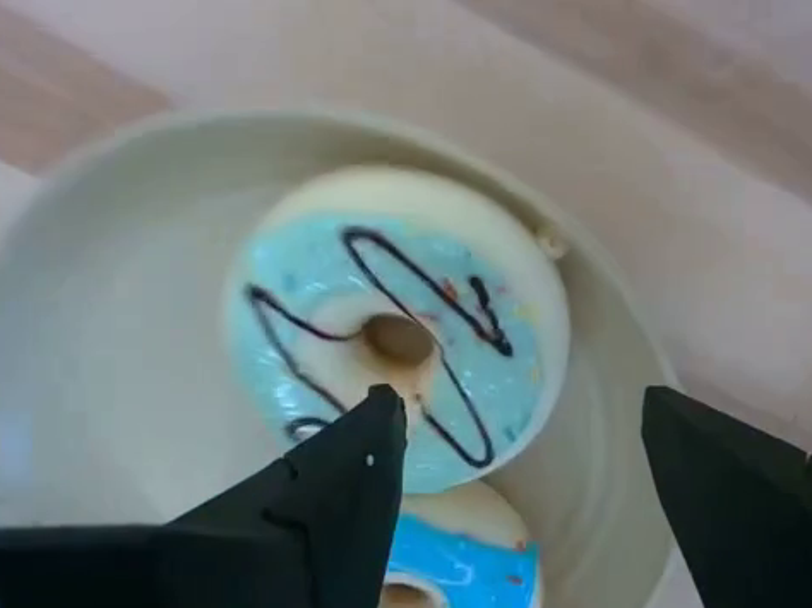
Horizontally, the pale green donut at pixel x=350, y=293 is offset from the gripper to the left.
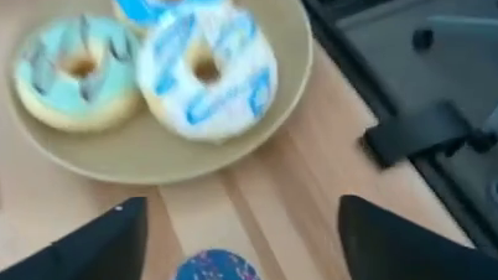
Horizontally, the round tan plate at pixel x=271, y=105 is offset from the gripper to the right.
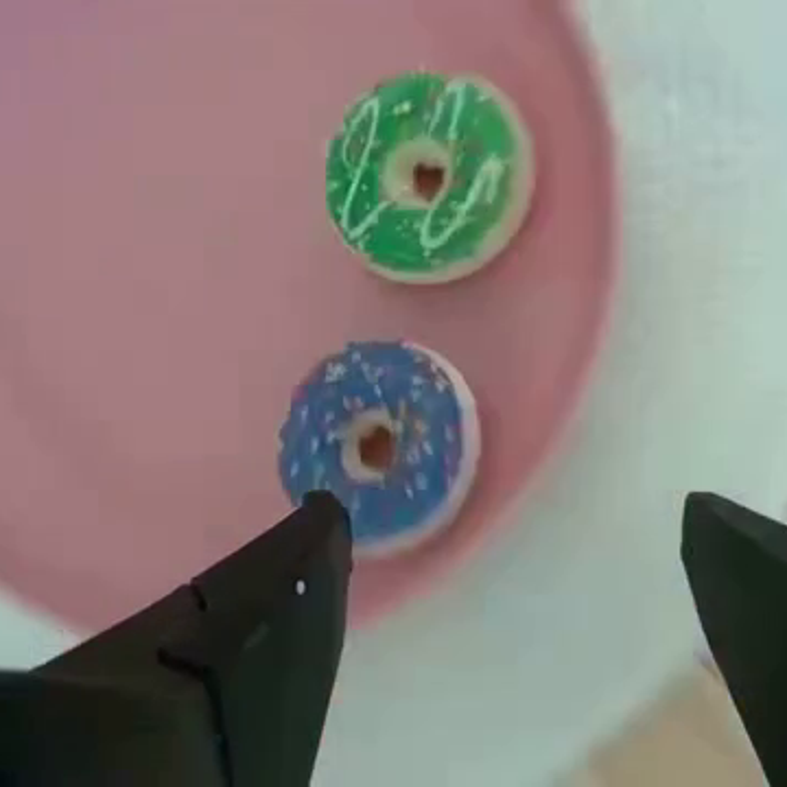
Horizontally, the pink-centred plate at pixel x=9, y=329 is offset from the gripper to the left.
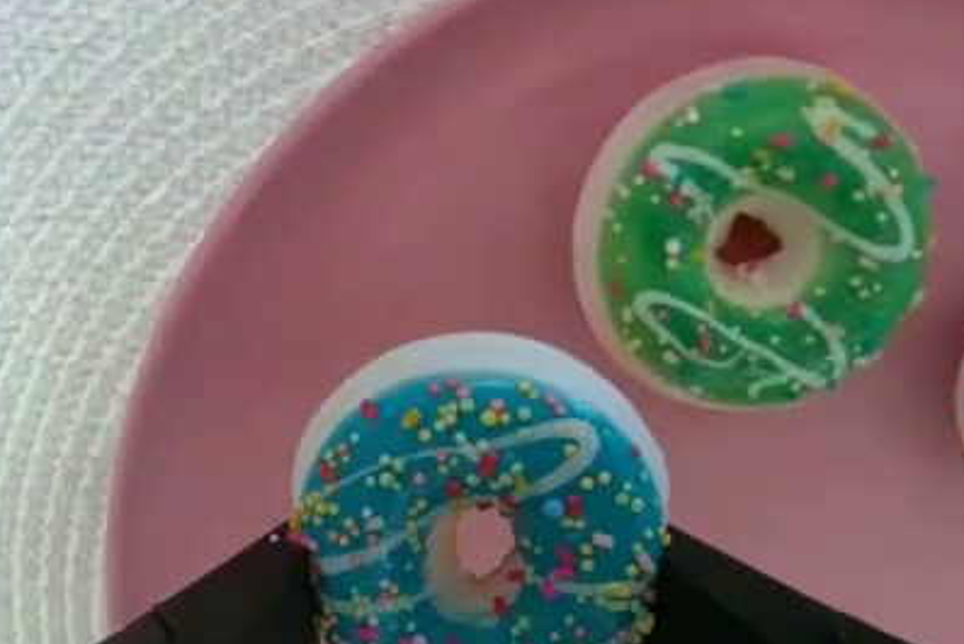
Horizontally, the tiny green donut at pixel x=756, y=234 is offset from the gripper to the right.
